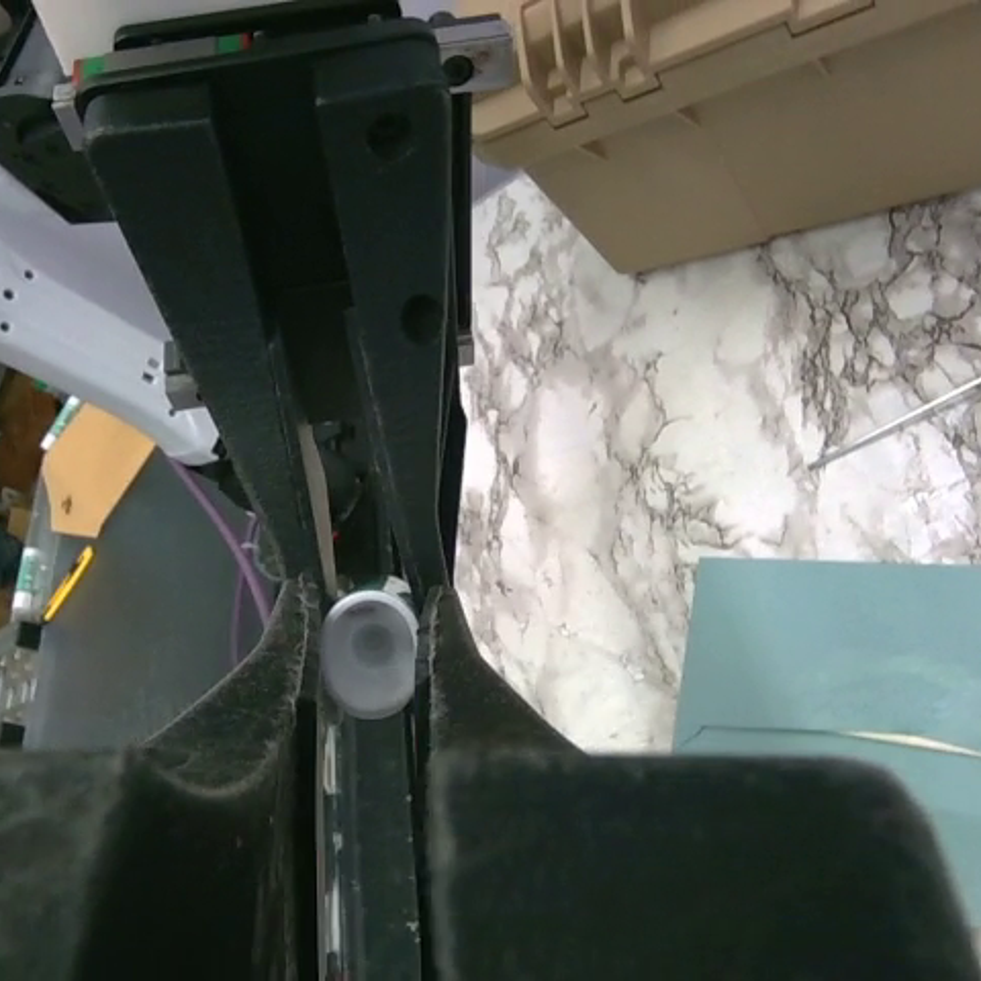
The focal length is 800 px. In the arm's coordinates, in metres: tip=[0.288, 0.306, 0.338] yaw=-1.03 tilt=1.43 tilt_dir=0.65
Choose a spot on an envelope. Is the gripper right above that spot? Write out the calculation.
Envelope: at (926, 673)
Spot straight below the gripper: (818, 814)
Error right in the picture: about 0.061 m
Error up in the picture: about 0.055 m
Picture right, in the arm's axes = (cos(yaw), sin(yaw)) = (cos(-1.03), sin(-1.03)) = (0.515, -0.857)
Picture up, in the arm's axes = (-sin(yaw), cos(yaw)) = (0.857, 0.515)
Move = error right * picture right + error up * picture up = 0.061 * (0.515, -0.857) + 0.055 * (0.857, 0.515) = (0.079, -0.024) m
Goal = tip + move = (0.288, 0.306) + (0.079, -0.024) = (0.367, 0.282) m
Length of the move = sqrt(0.079^2 + (-0.024)^2) = 0.083 m
Lined up (within 0.02 m)? 0.083 >= 0.02, so no
